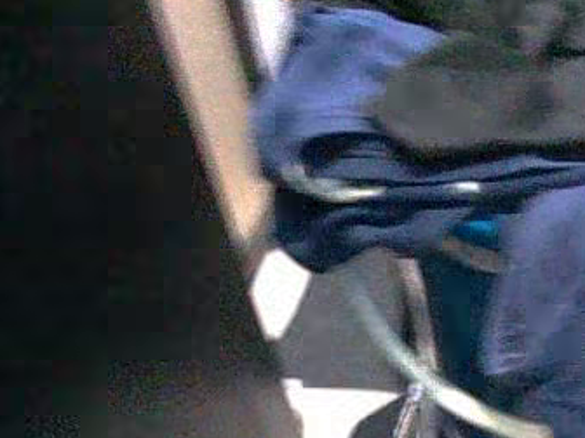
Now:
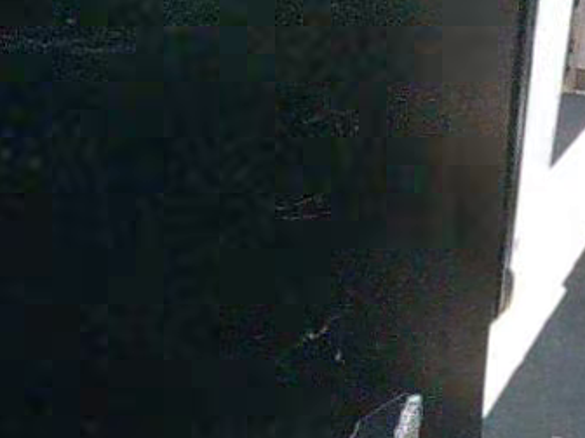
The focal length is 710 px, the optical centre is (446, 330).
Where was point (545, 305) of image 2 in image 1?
hidden
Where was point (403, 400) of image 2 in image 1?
on the gripper
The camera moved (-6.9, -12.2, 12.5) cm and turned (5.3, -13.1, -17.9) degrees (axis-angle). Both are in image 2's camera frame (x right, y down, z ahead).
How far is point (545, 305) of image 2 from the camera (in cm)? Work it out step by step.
Match in image 1: hidden, so can't triangulate
Depth ≈ 129.7 cm
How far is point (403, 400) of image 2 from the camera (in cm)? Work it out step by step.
Match in image 1: it moves with the camera, so can't triangulate
Depth ≈ 10.9 cm
